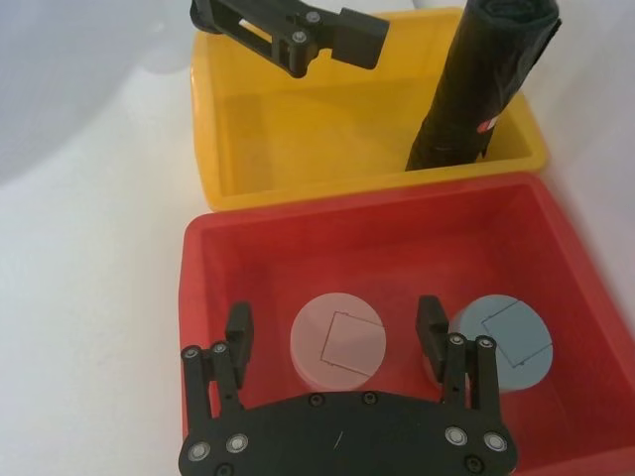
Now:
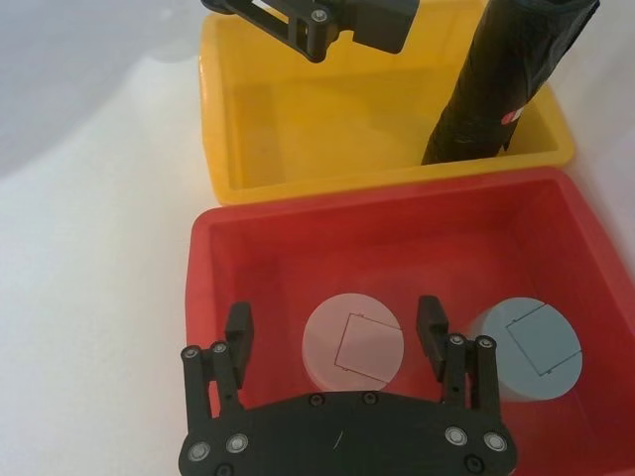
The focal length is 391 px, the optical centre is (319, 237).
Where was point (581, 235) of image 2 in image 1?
[553, 236]
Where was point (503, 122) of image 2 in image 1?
[479, 130]
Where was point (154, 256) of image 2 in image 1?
[147, 261]
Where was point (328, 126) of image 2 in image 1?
[316, 134]
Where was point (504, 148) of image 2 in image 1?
[482, 154]
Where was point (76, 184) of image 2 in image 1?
[71, 193]
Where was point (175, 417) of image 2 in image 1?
[169, 417]
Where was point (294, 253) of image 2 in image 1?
[283, 257]
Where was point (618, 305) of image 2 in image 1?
[587, 301]
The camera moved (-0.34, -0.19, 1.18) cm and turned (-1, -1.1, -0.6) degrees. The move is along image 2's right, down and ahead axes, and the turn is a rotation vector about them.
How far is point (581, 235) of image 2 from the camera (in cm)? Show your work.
Match in image 1: (553, 236)
Lens distortion: small
Without the rotation = (553, 236) rotated by (1, 1.1, 0.6) degrees = (563, 232)
Parallax in x = 563 − 581 = -18 px
Pixels from centre = 563 − 319 = 244 px
Depth = (focal length × move right − pixels from centre × move ahead) ÷ parallax = (391 × (-0.34) − 244 × 1.18) ÷ (-18) = (-132.94 − 287.92) ÷ (-18) = -420.86 ÷ (-18) = 23.4 cm
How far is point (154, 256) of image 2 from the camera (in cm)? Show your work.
Match in image 1: (147, 261)
Lens distortion: small
Without the rotation = (147, 261) rotated by (1, 1.1, 0.6) degrees = (156, 252)
Parallax in y = 252 − 256 = -4 px, too small to triangulate
Depth by eye ≈ 29.5 cm
